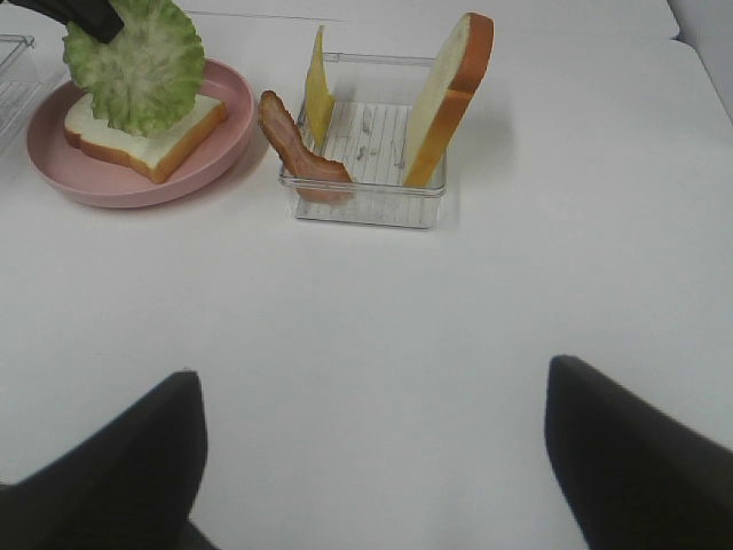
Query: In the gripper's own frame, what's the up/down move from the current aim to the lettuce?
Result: up: 0.038 m
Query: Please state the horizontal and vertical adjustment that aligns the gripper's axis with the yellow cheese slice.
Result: left: 0.035 m / up: 0.015 m
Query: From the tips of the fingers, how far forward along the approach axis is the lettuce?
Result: around 0.395 m
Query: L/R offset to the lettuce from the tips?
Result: left: 0.174 m
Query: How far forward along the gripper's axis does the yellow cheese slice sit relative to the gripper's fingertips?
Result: around 0.447 m
